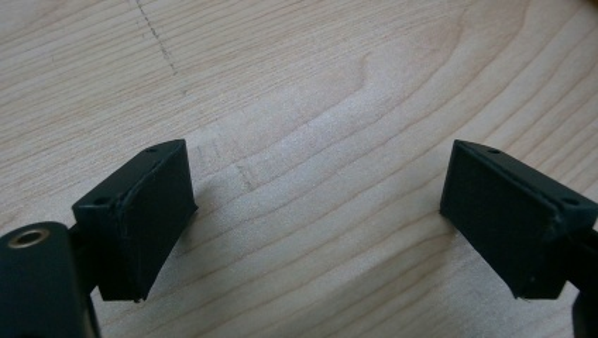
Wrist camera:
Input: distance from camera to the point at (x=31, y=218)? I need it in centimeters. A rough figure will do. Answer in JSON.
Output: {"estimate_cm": 10}
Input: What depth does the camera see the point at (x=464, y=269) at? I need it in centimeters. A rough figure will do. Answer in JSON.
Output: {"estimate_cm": 10}
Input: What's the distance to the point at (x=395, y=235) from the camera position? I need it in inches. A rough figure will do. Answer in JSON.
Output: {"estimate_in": 4}
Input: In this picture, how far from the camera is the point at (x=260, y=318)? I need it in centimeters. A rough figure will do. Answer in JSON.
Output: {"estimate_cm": 9}
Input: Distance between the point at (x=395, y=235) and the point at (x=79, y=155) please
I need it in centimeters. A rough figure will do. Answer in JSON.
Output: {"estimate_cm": 12}
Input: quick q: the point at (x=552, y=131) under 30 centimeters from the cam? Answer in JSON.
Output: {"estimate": true}
